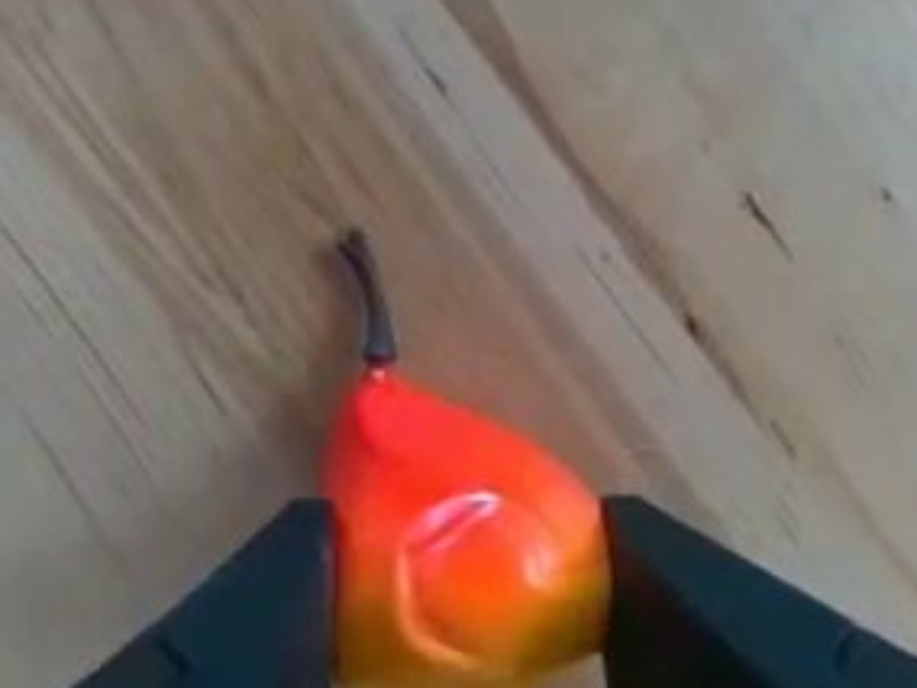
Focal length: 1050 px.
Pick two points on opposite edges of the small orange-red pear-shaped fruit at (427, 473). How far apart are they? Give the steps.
Actual span ≈ 2.3 cm
Endpoints: (327, 480), (559, 464)
Span in pixels = √((559 − 327)² + (480 − 464)²) = 233 px
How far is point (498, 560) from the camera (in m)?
0.09
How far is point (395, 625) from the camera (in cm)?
9.4
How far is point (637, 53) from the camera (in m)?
0.11
